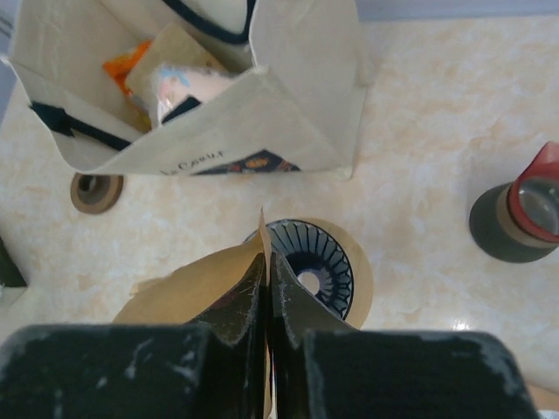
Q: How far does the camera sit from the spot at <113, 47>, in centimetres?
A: The camera is 43.8 centimetres from the spot at <113, 47>.
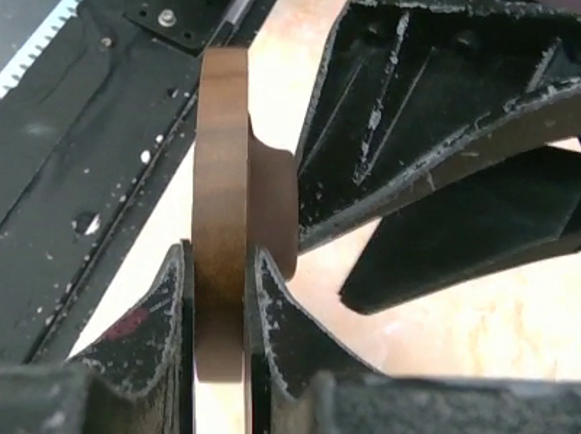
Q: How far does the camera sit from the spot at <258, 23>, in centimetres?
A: The camera is 47.1 centimetres from the spot at <258, 23>.
